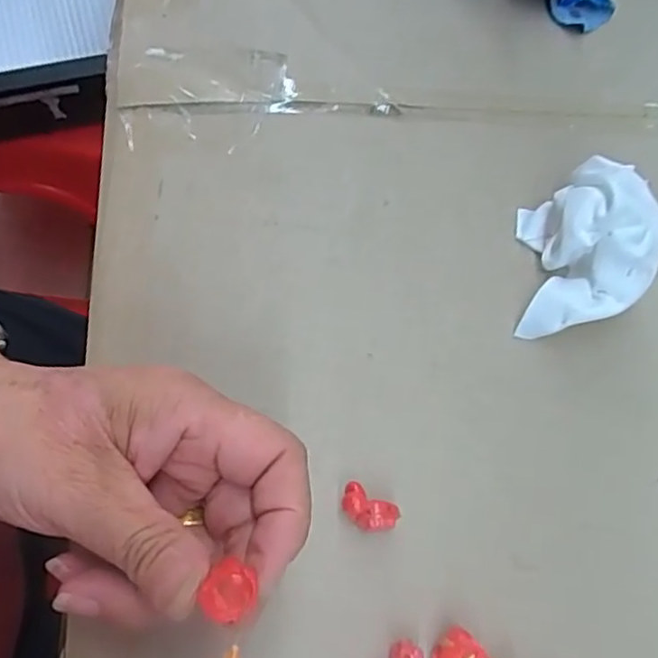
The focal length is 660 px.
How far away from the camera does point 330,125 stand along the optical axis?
11.95 inches

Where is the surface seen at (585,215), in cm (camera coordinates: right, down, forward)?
(9.5, -4.3, 27.4)

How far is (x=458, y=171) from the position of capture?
306 millimetres

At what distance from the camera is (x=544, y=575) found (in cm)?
26.0

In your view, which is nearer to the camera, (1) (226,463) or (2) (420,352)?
(1) (226,463)

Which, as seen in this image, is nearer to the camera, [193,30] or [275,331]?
[275,331]

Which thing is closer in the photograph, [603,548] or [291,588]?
[291,588]

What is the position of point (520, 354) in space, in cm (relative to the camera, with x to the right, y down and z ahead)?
(7.4, 1.1, 28.2)

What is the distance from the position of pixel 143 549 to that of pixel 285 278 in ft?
0.43

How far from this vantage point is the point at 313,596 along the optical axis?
243 mm

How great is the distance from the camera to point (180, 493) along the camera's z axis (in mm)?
211

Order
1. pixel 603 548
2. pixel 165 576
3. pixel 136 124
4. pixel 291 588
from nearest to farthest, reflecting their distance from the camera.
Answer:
1. pixel 165 576
2. pixel 291 588
3. pixel 603 548
4. pixel 136 124

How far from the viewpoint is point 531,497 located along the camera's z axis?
268mm

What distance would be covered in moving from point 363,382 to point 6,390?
0.450 ft

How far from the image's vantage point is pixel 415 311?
282 mm

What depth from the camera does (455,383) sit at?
27.5 centimetres

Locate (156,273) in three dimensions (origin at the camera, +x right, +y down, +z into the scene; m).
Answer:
(-0.073, -0.023, 0.269)

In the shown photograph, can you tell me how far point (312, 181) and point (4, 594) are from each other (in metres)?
0.23

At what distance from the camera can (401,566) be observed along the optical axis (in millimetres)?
252

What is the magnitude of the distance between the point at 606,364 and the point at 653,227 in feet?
0.18

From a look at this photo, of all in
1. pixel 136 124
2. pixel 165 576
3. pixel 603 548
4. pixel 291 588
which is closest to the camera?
pixel 165 576

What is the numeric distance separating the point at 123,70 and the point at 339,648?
0.26m

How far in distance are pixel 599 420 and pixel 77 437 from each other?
20.2 cm
